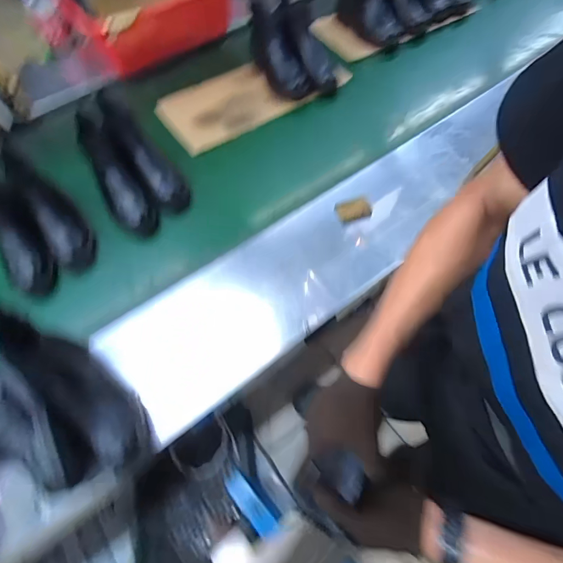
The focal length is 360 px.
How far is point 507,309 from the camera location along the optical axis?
0.889 feet

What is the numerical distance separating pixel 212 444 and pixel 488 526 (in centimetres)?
82.9

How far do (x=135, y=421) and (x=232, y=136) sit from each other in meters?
0.72

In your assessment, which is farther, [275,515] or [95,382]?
[275,515]

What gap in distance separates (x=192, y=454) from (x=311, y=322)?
642 mm

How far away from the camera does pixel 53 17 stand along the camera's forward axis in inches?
41.46

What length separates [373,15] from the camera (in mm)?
1025

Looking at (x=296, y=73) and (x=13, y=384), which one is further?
(x=296, y=73)

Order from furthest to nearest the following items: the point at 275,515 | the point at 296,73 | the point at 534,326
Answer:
the point at 296,73 → the point at 275,515 → the point at 534,326

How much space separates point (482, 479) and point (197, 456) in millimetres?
848

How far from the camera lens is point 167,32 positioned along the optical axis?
100.1 cm

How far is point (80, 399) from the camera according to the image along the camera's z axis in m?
0.51

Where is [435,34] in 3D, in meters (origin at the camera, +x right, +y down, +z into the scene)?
(0.495, -0.795, 1.153)

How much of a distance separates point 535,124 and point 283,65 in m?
0.85

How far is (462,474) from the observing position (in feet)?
1.28

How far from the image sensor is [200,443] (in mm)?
1047

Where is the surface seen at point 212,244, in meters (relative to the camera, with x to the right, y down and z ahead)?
(-0.193, -0.104, 1.004)

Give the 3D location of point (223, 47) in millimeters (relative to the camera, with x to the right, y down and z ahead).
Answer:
(-196, -791, 1212)

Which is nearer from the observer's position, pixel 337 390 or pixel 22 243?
pixel 337 390

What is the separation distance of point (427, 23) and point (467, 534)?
4.397ft

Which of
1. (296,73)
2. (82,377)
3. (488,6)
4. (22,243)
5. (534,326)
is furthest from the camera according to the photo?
(488,6)

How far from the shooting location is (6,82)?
34.77 inches

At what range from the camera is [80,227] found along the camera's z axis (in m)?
0.79
